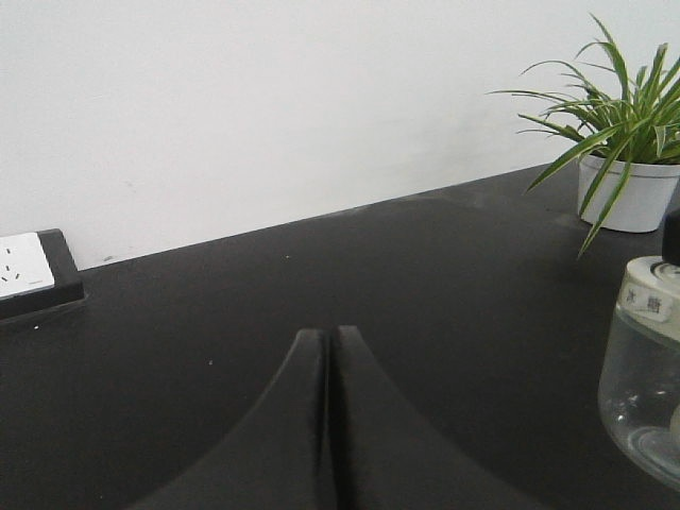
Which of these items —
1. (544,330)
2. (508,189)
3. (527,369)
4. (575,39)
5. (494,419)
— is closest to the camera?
(494,419)

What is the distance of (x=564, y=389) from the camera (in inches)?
21.17

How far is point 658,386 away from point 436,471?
14.64 inches

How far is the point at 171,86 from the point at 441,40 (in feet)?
1.86

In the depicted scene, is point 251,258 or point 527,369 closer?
point 527,369

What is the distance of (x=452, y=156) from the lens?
1.22 m

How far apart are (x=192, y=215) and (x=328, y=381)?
2.558 feet

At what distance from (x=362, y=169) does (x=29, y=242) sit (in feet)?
1.97

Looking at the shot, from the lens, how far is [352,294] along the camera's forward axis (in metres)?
0.71

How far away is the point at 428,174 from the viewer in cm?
119.4

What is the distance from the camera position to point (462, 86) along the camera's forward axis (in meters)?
1.15

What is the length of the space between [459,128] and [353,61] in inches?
14.51

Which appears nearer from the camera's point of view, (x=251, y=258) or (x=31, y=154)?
(x=31, y=154)

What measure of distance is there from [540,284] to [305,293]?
0.34m

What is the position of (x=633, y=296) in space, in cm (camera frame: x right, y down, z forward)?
(19.5, 3.9, 33.7)

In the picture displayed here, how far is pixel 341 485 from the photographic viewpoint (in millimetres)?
94

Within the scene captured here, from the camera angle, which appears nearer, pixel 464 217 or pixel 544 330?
pixel 544 330

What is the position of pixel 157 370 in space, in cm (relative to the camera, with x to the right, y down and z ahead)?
(-17.5, 14.0, 54.7)

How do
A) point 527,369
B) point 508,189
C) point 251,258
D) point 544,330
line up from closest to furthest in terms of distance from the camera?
point 527,369
point 544,330
point 251,258
point 508,189

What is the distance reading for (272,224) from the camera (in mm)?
949

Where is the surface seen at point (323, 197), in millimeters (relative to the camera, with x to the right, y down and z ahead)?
(-7, -73, 1008)

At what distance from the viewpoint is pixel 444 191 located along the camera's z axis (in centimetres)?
119.4

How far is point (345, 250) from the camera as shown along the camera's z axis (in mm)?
850
